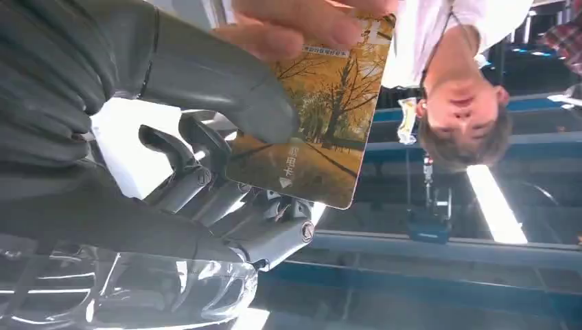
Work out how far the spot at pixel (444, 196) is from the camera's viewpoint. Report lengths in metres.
Close to 1.999 m.
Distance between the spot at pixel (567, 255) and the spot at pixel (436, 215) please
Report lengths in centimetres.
Best guess: 83.8 cm.
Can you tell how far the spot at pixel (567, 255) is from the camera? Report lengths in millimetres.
I'd estimate 1894 mm.
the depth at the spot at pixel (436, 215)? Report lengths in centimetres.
I'd estimate 200.0 cm.
